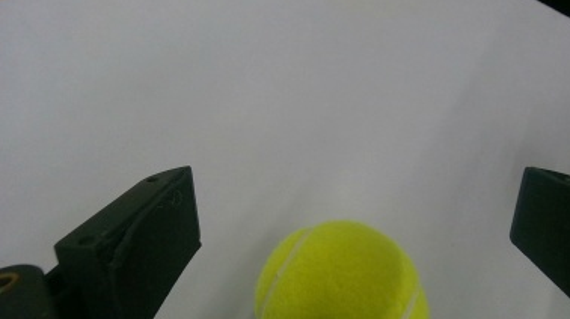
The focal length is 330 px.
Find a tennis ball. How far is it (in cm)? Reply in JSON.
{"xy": [343, 291], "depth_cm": 10.2}
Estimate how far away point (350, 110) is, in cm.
21.6
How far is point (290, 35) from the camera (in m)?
0.233
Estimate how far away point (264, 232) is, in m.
0.171
